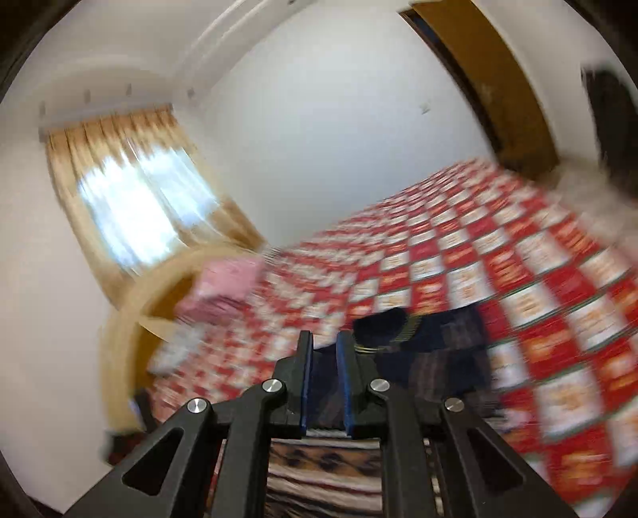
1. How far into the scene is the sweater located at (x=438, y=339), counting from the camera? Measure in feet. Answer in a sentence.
The distance from the camera to the sweater located at (x=438, y=339) is 1.2 feet.
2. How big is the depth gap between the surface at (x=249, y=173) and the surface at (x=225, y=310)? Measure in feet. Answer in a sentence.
Relative to the surface at (x=225, y=310), the surface at (x=249, y=173) is further back by 3.0 feet.
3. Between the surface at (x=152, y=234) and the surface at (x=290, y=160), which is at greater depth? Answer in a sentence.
Ranking the surface at (x=152, y=234) and the surface at (x=290, y=160) by depth, the farther comes out as the surface at (x=290, y=160).
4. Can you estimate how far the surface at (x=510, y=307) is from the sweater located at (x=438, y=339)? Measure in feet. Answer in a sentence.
The surface at (x=510, y=307) lies at a distance from the sweater located at (x=438, y=339) of about 0.5 feet.
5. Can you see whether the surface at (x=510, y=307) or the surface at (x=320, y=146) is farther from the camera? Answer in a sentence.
Between the surface at (x=510, y=307) and the surface at (x=320, y=146), the object deeper in the scene is the surface at (x=320, y=146).
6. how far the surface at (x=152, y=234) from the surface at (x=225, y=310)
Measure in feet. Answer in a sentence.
From the surface at (x=152, y=234) to the surface at (x=225, y=310) it is 2.8 feet.
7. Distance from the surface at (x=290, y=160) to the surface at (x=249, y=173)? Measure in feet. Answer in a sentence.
The vector from the surface at (x=249, y=173) to the surface at (x=290, y=160) has a length of 1.4 feet.
